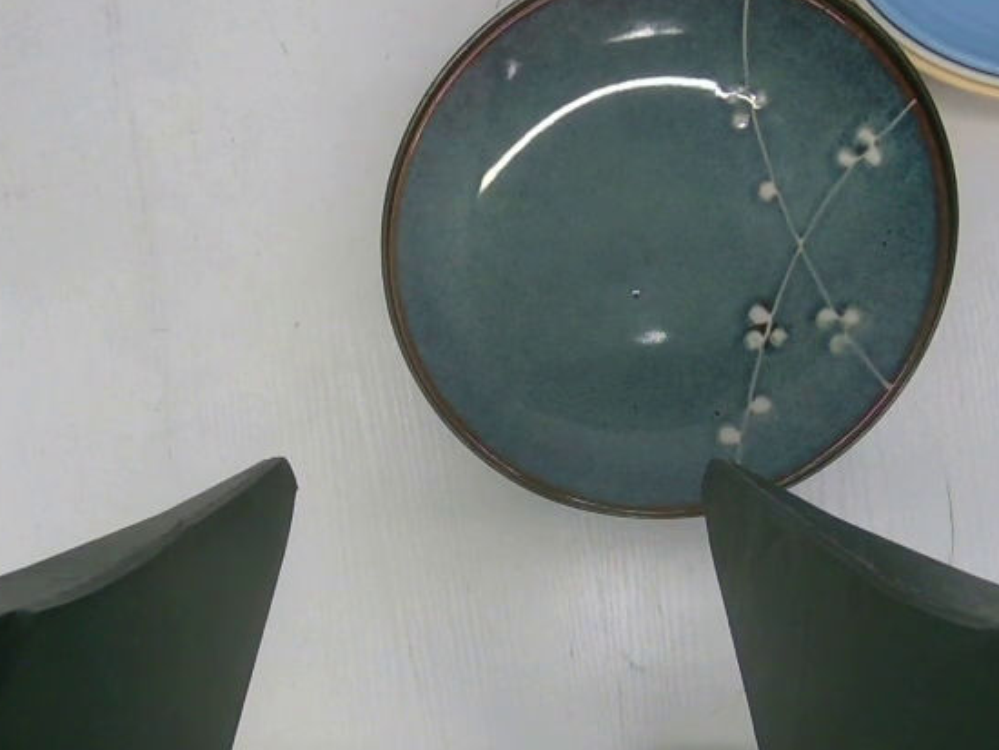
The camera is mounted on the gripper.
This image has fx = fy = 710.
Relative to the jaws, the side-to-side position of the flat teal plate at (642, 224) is 6.1 centimeters to the right.
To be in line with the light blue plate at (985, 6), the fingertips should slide 17.8 centimeters to the right.
